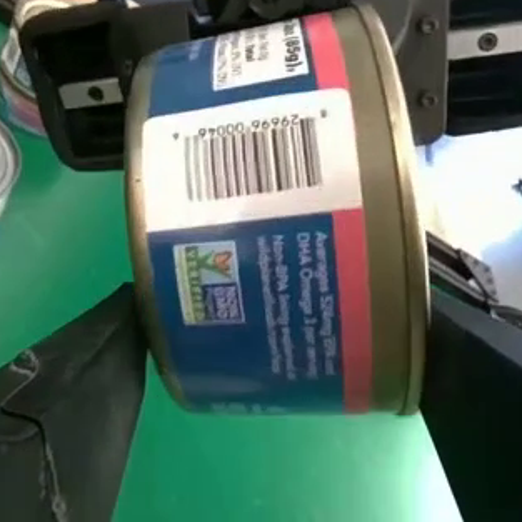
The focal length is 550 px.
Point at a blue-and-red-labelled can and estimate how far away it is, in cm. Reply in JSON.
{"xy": [281, 249], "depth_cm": 8.3}
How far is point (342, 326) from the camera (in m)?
0.085
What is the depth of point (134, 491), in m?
0.322
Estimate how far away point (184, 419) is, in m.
0.368
